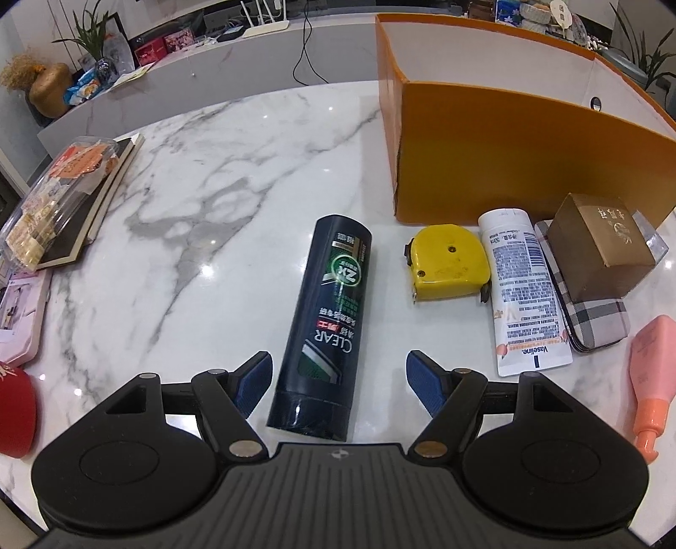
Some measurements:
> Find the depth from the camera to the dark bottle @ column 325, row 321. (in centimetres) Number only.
16.2
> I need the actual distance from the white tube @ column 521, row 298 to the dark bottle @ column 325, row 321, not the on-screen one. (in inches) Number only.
4.8
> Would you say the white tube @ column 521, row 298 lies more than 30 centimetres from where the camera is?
No
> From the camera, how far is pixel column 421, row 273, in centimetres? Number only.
18.8
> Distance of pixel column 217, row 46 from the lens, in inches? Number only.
37.8
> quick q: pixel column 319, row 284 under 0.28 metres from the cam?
Yes
